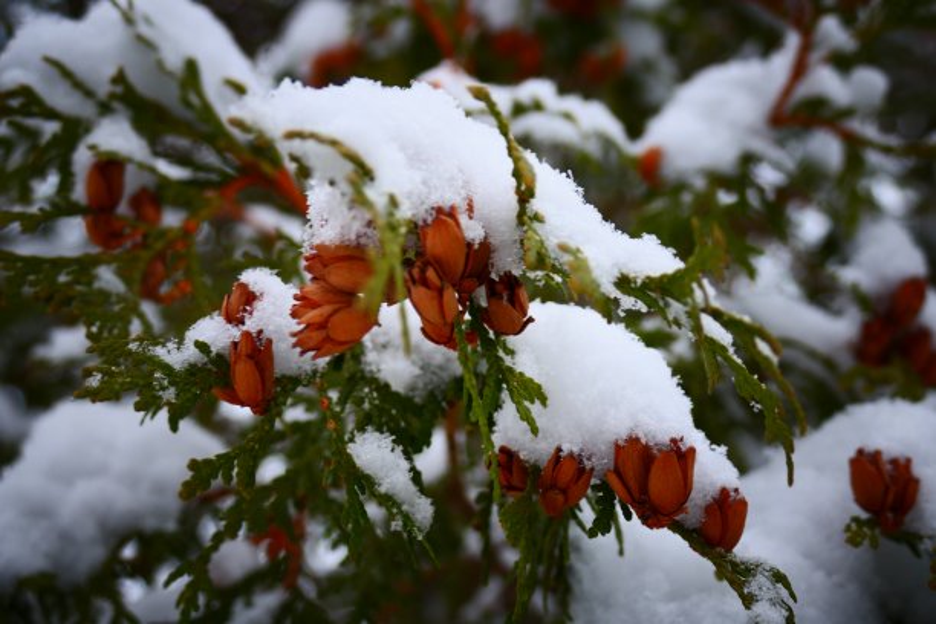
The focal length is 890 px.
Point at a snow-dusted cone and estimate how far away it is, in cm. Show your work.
Position in the image: (455, 253)
Endpoints: (433, 219), (476, 289)
Apparent span = √((476 − 433)² + (289 − 219)²) = 82 px
Real span ≈ 1.1 cm
Depth = focal length × real span / apparent span = 890 × 1.1 / 82 = 11.9 cm
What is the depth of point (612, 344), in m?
0.153
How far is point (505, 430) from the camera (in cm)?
15.3
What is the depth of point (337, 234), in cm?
12.1
